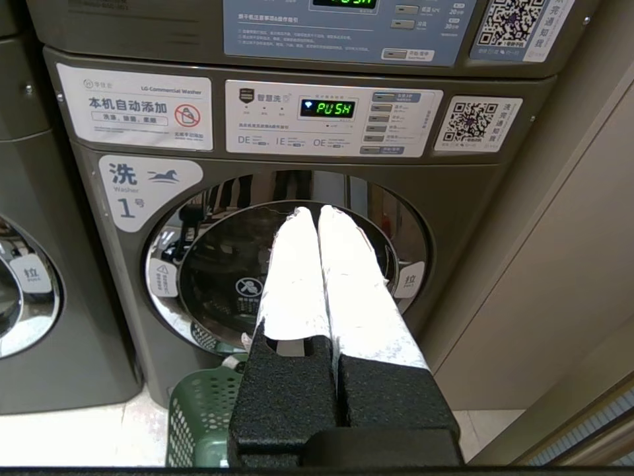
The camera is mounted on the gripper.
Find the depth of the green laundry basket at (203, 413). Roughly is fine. 105 cm
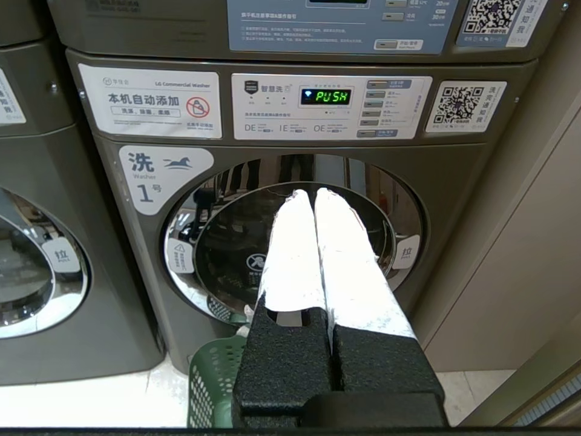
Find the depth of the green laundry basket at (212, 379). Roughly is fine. 105 cm
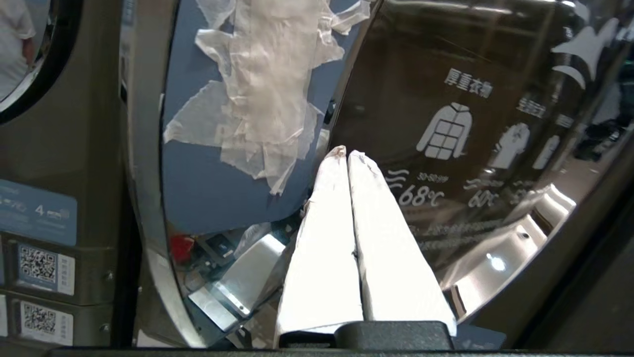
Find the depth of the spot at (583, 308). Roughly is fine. 51 cm
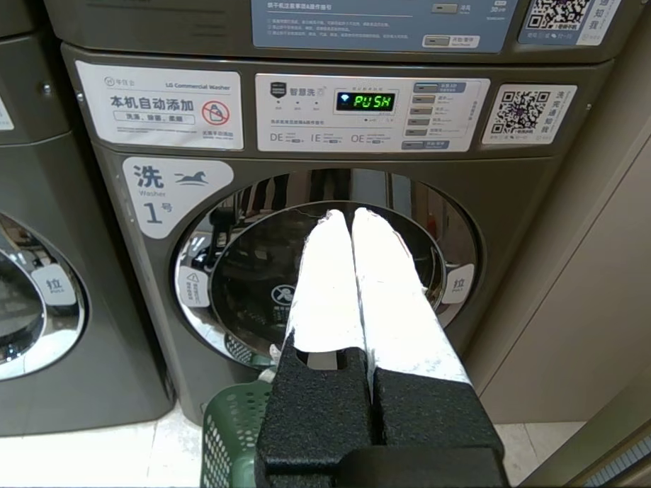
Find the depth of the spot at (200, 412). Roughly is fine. 112 cm
